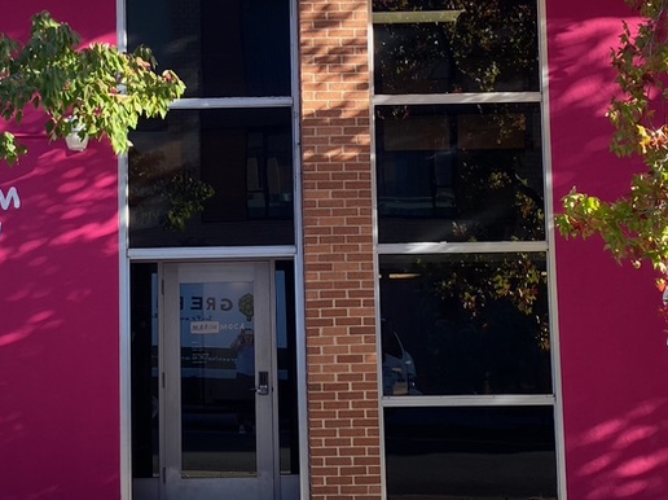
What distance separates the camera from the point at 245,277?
35.0ft

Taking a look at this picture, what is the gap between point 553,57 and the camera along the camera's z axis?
9826 millimetres

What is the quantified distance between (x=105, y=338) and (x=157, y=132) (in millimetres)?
1697

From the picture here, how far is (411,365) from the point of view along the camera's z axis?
9639 mm

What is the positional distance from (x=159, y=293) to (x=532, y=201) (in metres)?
3.26

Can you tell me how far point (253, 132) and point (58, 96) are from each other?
351 centimetres

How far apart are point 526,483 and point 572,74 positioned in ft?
10.6

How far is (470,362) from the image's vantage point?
9657 mm

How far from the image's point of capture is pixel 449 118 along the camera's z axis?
984cm

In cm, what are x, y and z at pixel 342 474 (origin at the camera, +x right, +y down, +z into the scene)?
(6, 170, 936)

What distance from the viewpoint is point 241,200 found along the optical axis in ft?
32.2

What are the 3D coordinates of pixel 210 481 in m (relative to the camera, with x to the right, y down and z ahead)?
(-1.07, 2.00, 10.59)

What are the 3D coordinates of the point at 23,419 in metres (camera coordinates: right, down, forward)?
(-2.38, 1.30, 9.31)

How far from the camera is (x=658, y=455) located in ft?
31.6

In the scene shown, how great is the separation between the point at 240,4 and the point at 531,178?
8.93 ft

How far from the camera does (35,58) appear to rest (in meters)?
6.45

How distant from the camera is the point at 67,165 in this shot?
9.50 metres

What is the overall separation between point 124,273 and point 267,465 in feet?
7.46
